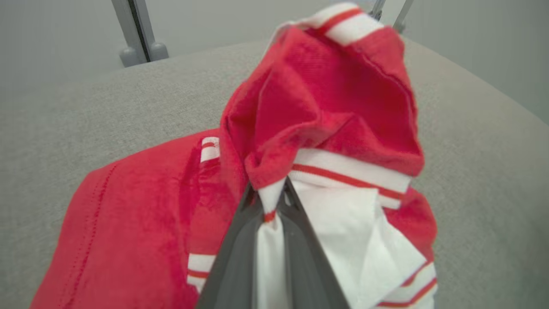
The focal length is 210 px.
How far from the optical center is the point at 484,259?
17.4 cm

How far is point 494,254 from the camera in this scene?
0.586 feet

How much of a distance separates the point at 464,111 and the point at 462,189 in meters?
0.182

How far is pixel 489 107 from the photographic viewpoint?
34.9cm

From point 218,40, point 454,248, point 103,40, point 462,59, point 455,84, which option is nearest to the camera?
point 454,248

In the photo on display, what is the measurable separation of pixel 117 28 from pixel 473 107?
2.479 ft

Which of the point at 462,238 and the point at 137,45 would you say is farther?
the point at 137,45

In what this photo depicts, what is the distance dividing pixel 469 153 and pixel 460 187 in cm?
7.2

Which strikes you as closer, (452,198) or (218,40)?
(452,198)

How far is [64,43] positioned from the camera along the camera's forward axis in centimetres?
43.2

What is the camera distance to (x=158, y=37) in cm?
54.3

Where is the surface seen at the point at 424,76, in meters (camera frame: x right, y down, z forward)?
(0.275, -0.163, 0.375)

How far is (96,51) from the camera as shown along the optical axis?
0.481m

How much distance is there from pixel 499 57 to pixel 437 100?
607mm

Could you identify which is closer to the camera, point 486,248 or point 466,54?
point 486,248

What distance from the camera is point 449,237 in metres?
0.180

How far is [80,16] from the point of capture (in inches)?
16.49

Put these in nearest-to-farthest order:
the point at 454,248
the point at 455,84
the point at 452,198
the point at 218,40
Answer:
the point at 454,248 < the point at 452,198 < the point at 455,84 < the point at 218,40

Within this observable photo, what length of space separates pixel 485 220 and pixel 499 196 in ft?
0.176

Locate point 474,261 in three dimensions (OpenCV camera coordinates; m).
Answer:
(0.172, 0.082, 0.171)

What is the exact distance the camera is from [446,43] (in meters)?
0.713

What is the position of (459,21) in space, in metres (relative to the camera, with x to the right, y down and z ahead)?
(0.620, -0.485, 0.663)

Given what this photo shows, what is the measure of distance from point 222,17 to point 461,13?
2.536 ft
